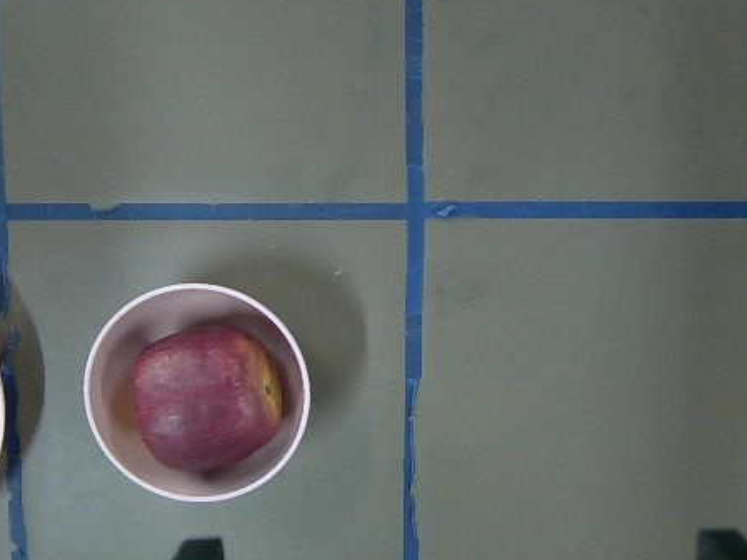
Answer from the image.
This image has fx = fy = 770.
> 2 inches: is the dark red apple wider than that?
Yep.
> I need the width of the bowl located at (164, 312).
4.6 inches.
